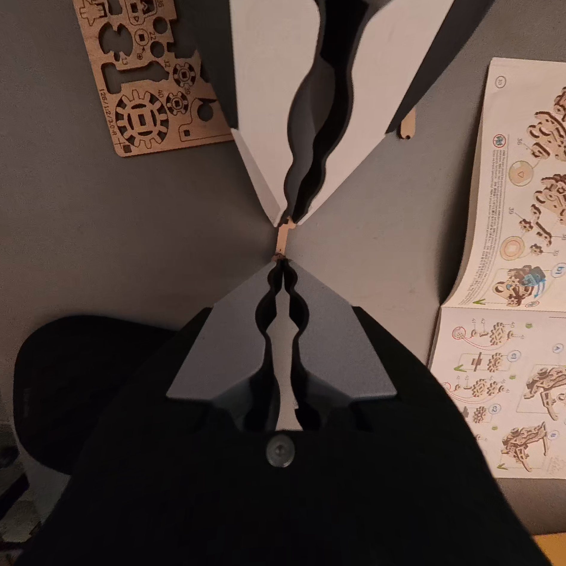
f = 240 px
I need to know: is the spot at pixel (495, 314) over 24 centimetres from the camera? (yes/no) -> No.
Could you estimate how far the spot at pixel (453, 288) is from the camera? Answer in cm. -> 16.2 centimetres.
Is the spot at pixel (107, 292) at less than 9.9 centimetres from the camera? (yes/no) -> No.
